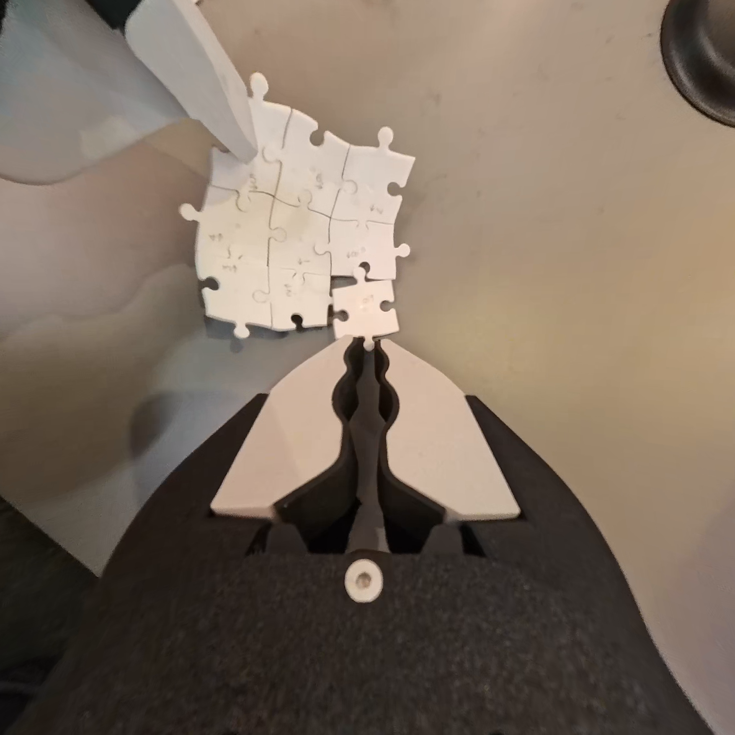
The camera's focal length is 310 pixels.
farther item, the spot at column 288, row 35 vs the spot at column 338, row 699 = spot at column 288, row 35
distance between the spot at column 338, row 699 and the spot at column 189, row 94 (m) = 0.120
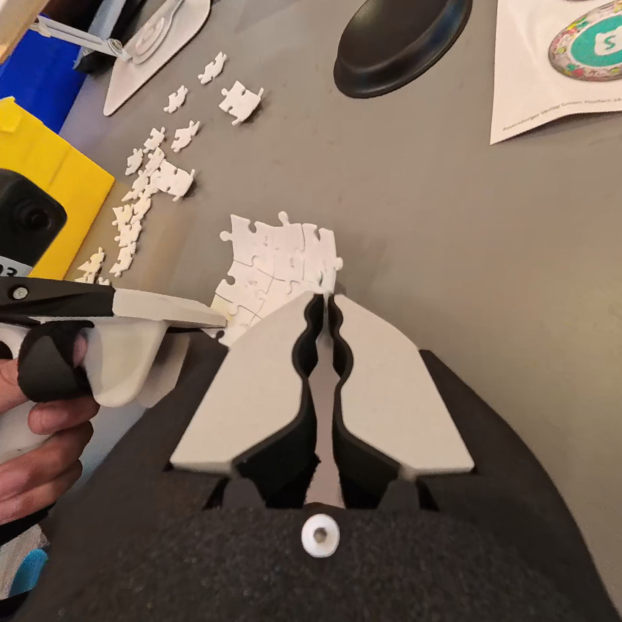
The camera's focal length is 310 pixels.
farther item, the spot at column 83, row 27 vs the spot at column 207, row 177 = spot at column 83, row 27
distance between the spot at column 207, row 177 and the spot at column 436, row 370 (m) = 0.273
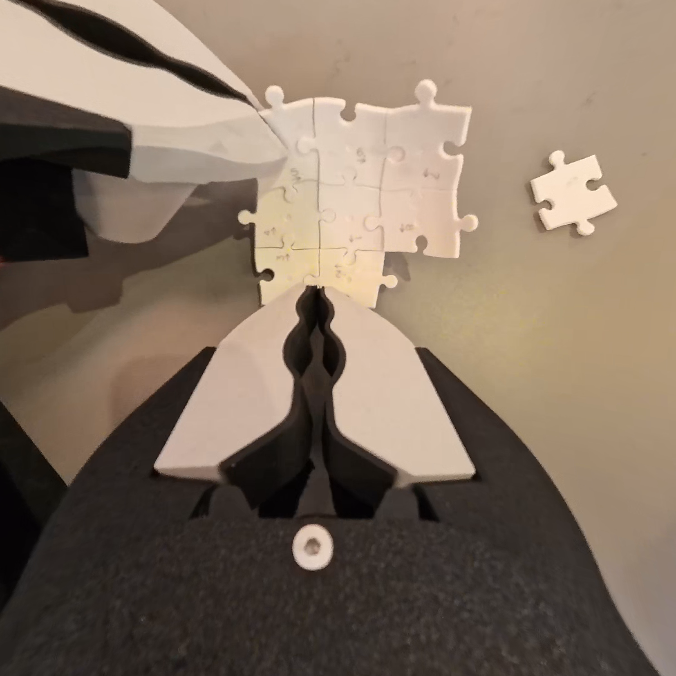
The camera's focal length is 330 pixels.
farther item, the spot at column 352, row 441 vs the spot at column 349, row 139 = spot at column 349, row 139
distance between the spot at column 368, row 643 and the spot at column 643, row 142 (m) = 0.210
